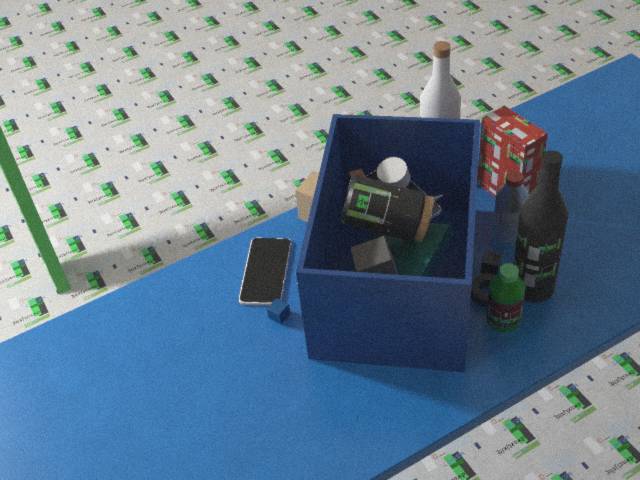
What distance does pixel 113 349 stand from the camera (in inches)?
59.34

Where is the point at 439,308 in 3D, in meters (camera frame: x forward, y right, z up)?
(1.312, 0.180, -0.103)

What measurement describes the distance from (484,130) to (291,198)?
1431mm

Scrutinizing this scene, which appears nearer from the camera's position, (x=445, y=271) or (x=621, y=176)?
(x=445, y=271)

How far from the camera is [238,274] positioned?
5.269ft

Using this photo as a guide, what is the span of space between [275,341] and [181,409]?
19.7 centimetres

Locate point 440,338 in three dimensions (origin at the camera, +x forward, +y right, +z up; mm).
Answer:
(1365, 189, -154)

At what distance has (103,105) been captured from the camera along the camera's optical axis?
3.440m

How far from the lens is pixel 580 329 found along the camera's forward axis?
4.796 ft

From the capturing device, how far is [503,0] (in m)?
3.744

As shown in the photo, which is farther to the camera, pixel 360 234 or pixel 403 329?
pixel 360 234

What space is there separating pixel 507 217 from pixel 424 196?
0.199m

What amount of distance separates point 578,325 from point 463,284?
316 mm

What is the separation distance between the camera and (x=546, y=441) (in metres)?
2.276

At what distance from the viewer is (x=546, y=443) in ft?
7.455

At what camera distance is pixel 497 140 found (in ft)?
5.246

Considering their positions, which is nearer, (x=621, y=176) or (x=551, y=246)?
(x=551, y=246)
